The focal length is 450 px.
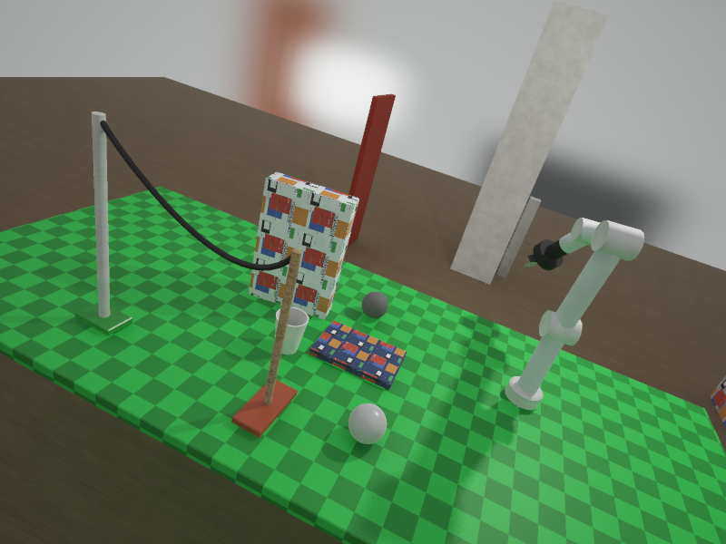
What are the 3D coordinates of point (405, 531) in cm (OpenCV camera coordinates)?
(6.2, 38.1, 66.5)

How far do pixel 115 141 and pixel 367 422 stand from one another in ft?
1.972

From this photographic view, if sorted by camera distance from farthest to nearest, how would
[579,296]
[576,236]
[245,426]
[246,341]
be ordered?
[576,236] → [246,341] → [579,296] → [245,426]

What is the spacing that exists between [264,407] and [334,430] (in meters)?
0.128

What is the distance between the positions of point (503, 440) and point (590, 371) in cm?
43.3

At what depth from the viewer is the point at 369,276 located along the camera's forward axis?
1.319m

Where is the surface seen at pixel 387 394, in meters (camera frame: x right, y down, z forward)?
(0.050, 0.246, 0.907)

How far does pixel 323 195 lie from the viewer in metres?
0.947

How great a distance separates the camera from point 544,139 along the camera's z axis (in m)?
2.515

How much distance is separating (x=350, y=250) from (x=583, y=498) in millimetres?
2193

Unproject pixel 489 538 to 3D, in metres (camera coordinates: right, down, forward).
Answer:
(0.192, 0.404, 0.689)

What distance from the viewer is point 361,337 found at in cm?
102.4

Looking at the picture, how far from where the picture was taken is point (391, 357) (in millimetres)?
988

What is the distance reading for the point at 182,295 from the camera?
1024mm

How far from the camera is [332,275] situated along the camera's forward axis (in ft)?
3.336

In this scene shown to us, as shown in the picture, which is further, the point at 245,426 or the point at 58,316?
the point at 58,316

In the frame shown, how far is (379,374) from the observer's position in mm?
929

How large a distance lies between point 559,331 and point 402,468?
1.314 ft

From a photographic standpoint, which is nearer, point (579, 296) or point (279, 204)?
point (579, 296)

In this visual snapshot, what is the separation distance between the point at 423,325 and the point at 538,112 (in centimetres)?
183.9

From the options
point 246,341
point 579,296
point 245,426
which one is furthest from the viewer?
point 246,341

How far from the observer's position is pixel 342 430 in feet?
2.626

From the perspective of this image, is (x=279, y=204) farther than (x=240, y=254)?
No
